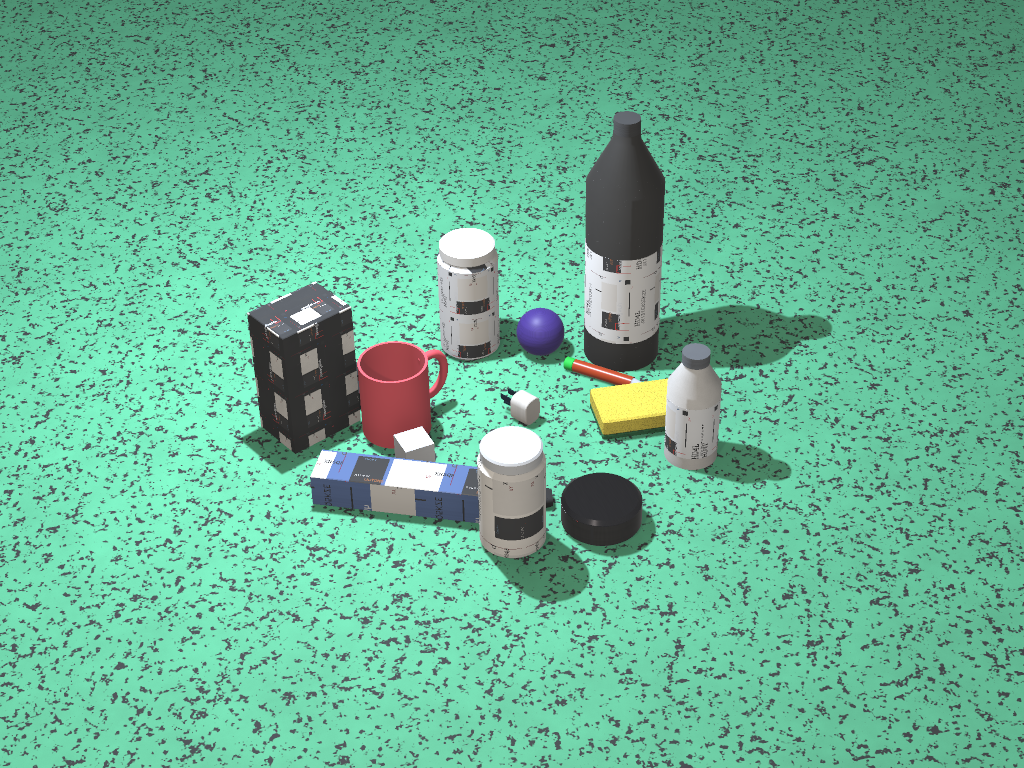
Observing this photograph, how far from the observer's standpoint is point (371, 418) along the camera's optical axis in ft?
6.484

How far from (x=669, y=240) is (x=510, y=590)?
2.236 ft

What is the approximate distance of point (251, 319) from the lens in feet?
6.329

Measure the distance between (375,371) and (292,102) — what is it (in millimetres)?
765

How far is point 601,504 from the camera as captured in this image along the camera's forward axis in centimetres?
185.7

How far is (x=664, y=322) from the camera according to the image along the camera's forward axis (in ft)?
7.143

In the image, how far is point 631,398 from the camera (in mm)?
2014

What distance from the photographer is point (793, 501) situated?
191.0 cm

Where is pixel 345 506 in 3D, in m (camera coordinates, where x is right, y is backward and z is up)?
(-0.177, -1.910, -0.130)

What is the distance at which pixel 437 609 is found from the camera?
5.863 feet

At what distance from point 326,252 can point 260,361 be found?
0.387 meters

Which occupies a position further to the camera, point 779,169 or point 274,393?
point 779,169

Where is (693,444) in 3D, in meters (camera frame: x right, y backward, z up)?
(0.196, -1.933, -0.065)

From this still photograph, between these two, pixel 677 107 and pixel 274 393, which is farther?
pixel 677 107

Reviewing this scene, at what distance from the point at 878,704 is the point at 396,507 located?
54.1 centimetres

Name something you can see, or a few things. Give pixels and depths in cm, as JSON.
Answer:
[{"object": "jar", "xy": [512, 492], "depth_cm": 178.4}, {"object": "sponge", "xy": [630, 408], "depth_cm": 200.0}]

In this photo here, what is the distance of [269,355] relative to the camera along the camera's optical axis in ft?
6.336

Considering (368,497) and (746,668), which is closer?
(746,668)
